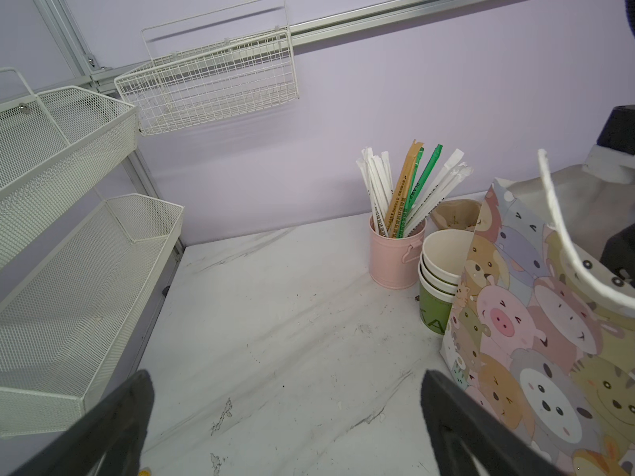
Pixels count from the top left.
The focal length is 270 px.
The distance between the lens and the spot at pixel (560, 252) is 0.197 metres.
The spot at pixel (146, 189) is at a depth of 0.609 metres.
The spot at pixel (146, 189) and the spot at pixel (249, 139) sit about 0.278 metres from each other.
Of the spot at pixel (302, 419) and the spot at pixel (216, 252), the camera is closer to the spot at pixel (302, 419).
The range from the camera to the spot at pixel (249, 139) is 0.598 metres.
The distance of the spot at pixel (216, 252) from the spot at pixel (560, 252) is about 0.634 metres.
In this image, the depth of the spot at pixel (504, 416) is roughly 0.293 metres.
